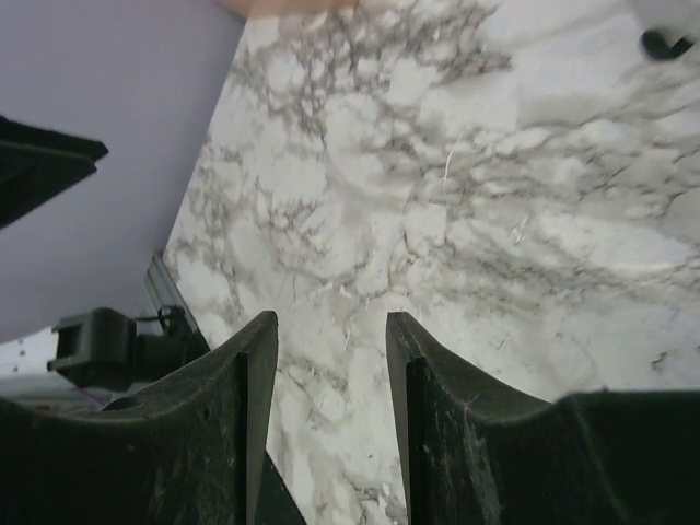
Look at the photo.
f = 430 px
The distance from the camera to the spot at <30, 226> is 668 mm.
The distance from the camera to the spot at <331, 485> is 334 mm.
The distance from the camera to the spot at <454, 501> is 68 mm.
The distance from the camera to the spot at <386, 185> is 356 mm.
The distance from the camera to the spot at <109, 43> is 627 mm.
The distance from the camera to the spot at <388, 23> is 398 mm.
